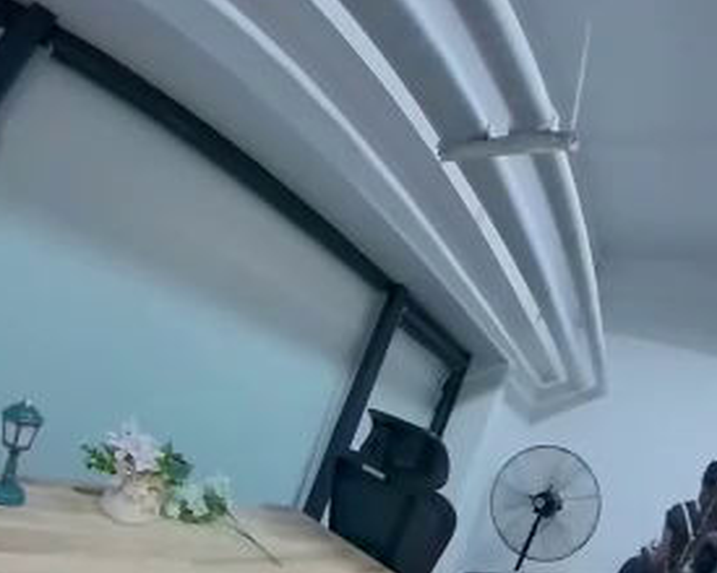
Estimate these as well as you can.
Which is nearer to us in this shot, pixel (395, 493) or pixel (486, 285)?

pixel (395, 493)

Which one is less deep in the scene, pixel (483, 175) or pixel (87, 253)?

pixel (87, 253)

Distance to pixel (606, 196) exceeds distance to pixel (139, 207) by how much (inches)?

~63.2 inches

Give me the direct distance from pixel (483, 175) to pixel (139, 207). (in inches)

~41.9 inches

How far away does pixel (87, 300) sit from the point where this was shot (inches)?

~38.8 inches

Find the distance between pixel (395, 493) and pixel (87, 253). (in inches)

~43.0 inches

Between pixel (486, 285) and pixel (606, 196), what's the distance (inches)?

~59.4 inches

